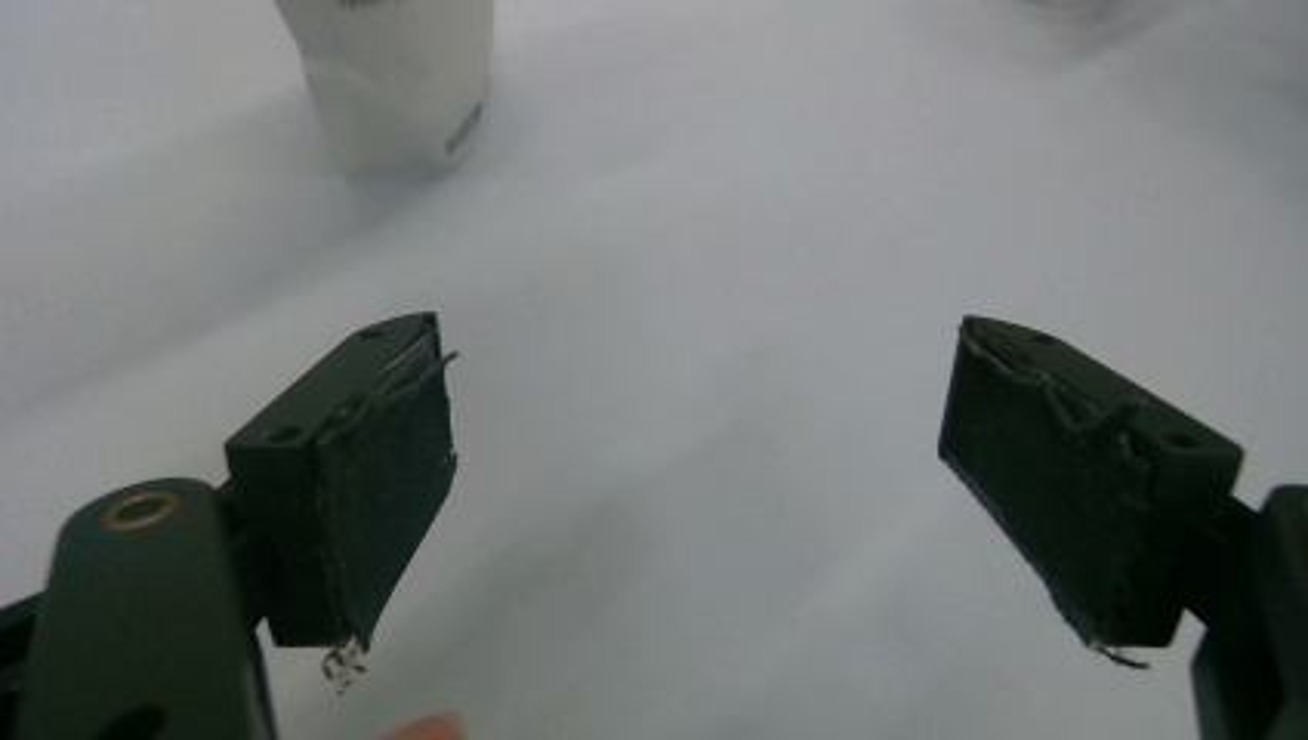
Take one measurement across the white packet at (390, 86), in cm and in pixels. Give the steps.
True size ≈ 4.9 cm
Edges: (310, 86), (485, 86)
Apparent size = 485 - 310 = 175 px
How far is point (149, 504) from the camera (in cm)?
6.8
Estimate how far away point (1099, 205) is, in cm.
22.8
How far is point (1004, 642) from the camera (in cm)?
14.1
